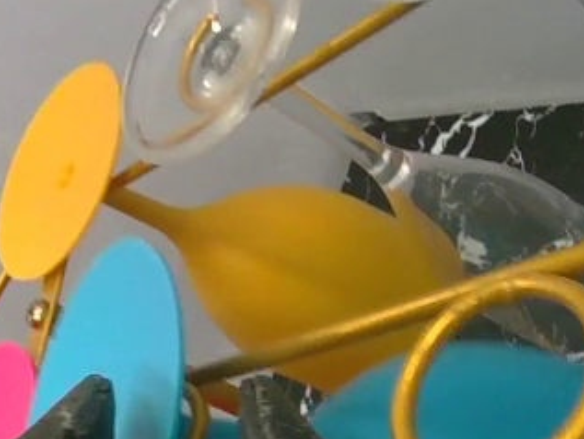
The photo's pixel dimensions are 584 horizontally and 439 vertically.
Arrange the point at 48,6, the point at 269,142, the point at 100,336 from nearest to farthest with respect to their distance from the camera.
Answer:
the point at 100,336, the point at 48,6, the point at 269,142

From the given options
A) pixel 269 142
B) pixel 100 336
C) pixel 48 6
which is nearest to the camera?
pixel 100 336

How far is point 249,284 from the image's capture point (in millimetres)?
278

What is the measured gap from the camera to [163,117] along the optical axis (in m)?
0.222

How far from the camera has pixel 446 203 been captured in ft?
0.924

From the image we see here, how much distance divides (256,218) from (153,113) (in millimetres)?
73

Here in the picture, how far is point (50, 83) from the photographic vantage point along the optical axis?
570 mm

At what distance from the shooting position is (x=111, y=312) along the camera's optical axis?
163 millimetres

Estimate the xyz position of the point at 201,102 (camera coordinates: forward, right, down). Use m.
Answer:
(0.213, -0.024, -0.030)

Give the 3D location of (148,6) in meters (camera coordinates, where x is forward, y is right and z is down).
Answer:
(0.622, -0.112, -0.162)

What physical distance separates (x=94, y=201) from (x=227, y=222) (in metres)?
0.062

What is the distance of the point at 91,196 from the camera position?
9.35 inches

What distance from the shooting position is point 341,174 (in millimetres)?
729

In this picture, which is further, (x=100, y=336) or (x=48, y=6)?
(x=48, y=6)

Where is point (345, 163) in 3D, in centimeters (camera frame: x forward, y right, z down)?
(74.2, 4.6, -4.9)

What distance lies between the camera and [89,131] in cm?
24.9

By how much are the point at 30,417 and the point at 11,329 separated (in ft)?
1.307

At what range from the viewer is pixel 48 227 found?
25.0 centimetres

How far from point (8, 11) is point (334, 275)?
38.0 cm

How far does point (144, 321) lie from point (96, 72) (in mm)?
128

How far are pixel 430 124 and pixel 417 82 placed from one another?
0.116ft

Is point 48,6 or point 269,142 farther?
point 269,142
